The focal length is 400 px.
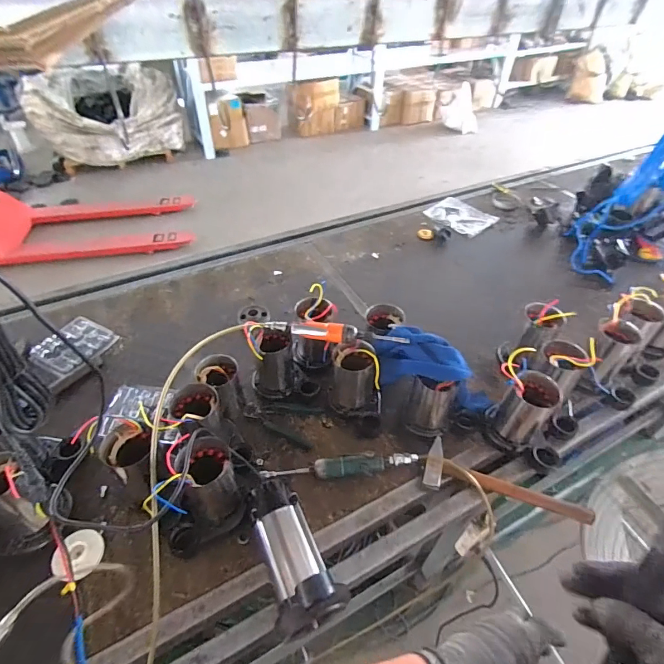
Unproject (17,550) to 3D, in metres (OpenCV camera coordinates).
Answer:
(-0.556, 0.385, 0.714)

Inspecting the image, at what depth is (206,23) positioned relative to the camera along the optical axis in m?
0.434

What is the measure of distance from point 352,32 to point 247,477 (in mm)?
762

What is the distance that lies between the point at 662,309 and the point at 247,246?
1241 mm

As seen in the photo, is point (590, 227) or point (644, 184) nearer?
point (644, 184)

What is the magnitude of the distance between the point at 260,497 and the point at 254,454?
13.9 cm

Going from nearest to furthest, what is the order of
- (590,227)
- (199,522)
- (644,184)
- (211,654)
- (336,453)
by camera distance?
(211,654) < (199,522) < (336,453) < (644,184) < (590,227)

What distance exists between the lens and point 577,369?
86.3cm

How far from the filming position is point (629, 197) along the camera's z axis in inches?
42.52

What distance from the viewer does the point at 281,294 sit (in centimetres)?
125.6

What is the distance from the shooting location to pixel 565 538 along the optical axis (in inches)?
55.38

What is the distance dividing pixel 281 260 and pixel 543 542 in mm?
1365

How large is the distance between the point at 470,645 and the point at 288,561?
13.71 inches

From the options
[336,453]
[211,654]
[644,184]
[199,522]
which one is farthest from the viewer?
[644,184]

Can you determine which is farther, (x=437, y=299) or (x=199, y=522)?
(x=437, y=299)

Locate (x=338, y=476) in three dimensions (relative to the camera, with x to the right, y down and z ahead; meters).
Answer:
(0.014, 0.299, 0.837)

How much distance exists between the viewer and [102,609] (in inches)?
26.14

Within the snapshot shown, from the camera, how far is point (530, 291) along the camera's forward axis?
1320 mm

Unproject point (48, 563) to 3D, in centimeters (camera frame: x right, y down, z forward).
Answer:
(-48.9, 40.0, 69.8)

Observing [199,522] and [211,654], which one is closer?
[211,654]

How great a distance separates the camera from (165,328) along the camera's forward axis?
1.138 meters

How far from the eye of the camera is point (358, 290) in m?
1.277

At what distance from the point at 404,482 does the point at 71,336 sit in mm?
915
